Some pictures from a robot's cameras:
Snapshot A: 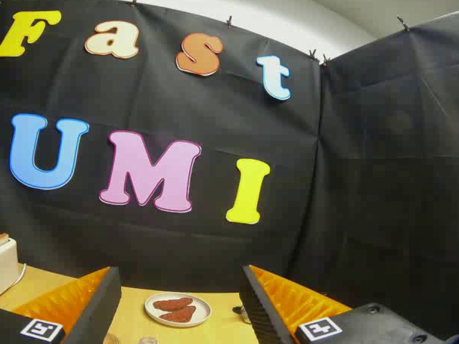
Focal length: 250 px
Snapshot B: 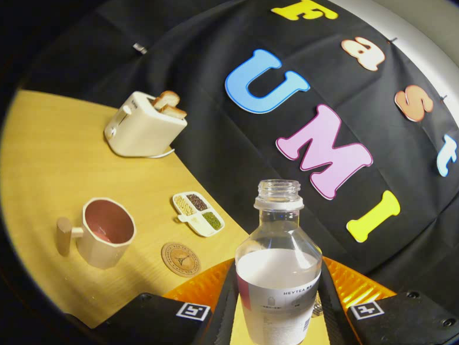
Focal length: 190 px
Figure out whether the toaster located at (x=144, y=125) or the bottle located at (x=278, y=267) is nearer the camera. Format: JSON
{"result": "bottle"}
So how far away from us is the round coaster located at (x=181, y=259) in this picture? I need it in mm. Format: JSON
{"result_mm": 333}
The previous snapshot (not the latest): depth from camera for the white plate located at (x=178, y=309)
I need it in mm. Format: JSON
{"result_mm": 628}
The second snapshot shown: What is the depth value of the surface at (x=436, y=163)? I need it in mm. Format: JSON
{"result_mm": 546}
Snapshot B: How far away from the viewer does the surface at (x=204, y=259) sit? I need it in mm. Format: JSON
{"result_mm": 381}
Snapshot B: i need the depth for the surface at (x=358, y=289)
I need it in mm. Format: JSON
{"result_mm": 68}
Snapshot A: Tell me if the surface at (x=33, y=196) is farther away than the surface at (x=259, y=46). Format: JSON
{"result": false}
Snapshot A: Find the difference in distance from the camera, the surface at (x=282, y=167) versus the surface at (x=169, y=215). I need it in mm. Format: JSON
{"result_mm": 193}
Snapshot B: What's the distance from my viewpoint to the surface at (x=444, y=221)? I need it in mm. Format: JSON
{"result_mm": 480}
